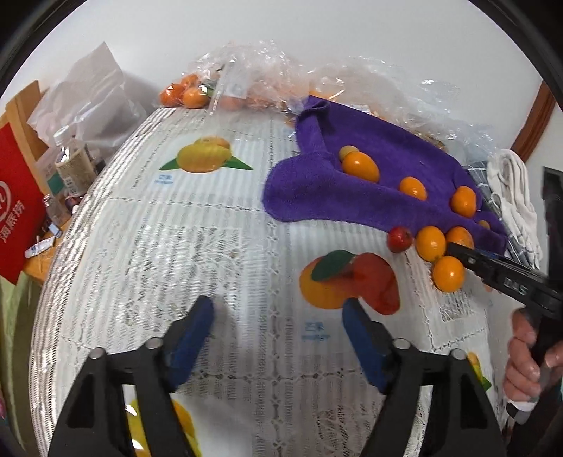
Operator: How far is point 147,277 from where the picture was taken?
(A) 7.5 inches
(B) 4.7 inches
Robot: (B)
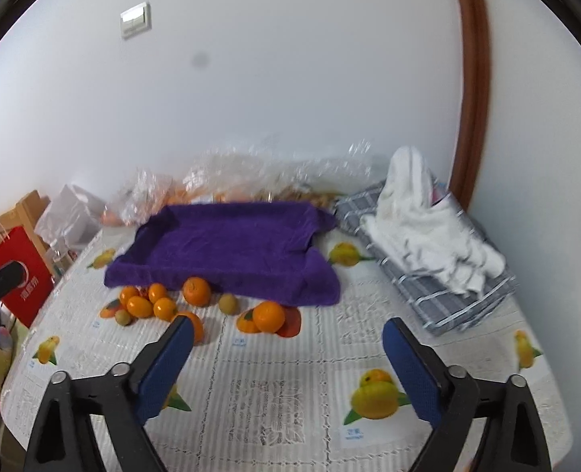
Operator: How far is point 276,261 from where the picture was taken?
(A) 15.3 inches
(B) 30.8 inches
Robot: (A)
